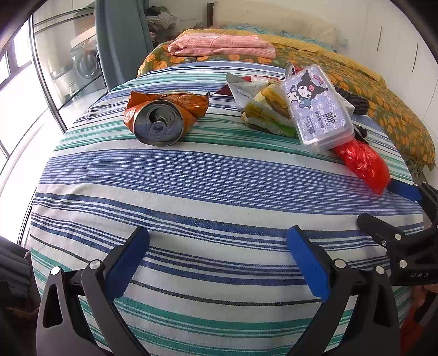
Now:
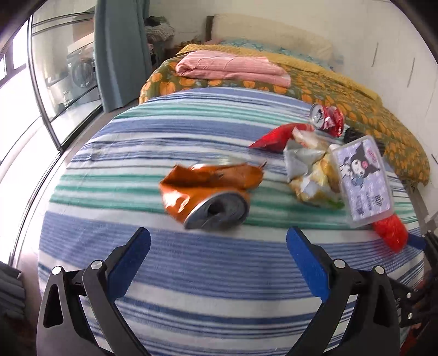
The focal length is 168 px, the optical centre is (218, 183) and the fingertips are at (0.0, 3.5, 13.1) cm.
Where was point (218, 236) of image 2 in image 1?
[165, 149]
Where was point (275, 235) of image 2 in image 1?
[216, 148]
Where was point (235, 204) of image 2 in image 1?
[171, 115]
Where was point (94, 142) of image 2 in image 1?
[93, 108]
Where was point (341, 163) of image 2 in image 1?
[288, 91]
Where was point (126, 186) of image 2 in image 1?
[110, 127]
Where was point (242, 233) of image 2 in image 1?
[185, 147]
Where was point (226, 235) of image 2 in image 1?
[172, 148]
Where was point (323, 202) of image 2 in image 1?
[269, 124]
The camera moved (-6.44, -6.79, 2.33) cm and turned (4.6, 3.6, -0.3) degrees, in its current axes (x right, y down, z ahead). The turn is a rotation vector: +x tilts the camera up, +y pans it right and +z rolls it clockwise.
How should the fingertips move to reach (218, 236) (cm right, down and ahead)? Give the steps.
In image 1: (165, 149)
Lens distortion: small
Without the rotation = (165, 149) rotated by (-4.6, -3.6, 0.3) degrees = (154, 162)
Disparity in y = 162 − 236 = -74 px
Pixels from centre = 162 − 183 = -21 px
Depth = (focal length × move down − pixels from centre × move ahead) / disparity = (168 × (-6.79) − (-21) × 2.33) / (-74) = (-1140.72 − (-48.93)) / (-74) = -1091.79 / (-74) = 14.8 cm
Right of the camera ≈ 0.0 cm
Down from the camera ≈ 4.8 cm
From the fingertips = (right, down, depth) − fingertips = (0.0, 4.8, 14.8) − (0.0, 3.5, 13.1) = (0.0, 1.3, 1.7) cm
Between the fingers? maybe
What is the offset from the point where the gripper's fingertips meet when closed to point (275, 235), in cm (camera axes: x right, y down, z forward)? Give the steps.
In image 1: (216, 148)
Lens distortion: small
Without the rotation = (216, 148) rotated by (-4.6, -3.6, 0.3) degrees = (206, 162)
Disparity in y = 162 − 235 = -73 px
Pixels from centre = 162 − 183 = -21 px
Depth = (focal length × move down − pixels from centre × move ahead) / disparity = (168 × (-6.79) − (-21) × 2.33) / (-73) = (-1140.72 − (-48.93)) / (-73) = -1091.79 / (-73) = 15.0 cm
Right of the camera ≈ 5.5 cm
Down from the camera ≈ 4.9 cm
From the fingertips = (right, down, depth) − fingertips = (5.5, 4.9, 15.0) − (0.0, 3.5, 13.1) = (5.5, 1.4, 1.9) cm
Between the fingers? no
